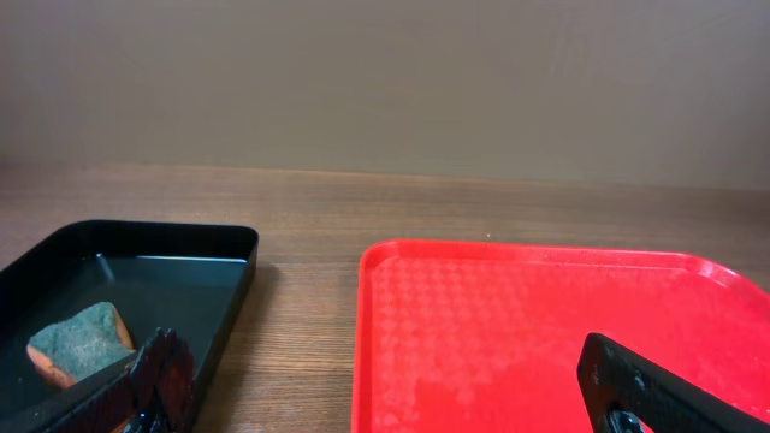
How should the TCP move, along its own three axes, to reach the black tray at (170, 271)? 207 mm left, then 138 mm down, then 241 mm forward
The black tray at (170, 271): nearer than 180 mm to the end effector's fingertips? no
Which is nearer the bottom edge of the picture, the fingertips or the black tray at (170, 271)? the fingertips
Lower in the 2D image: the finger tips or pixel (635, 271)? the finger tips
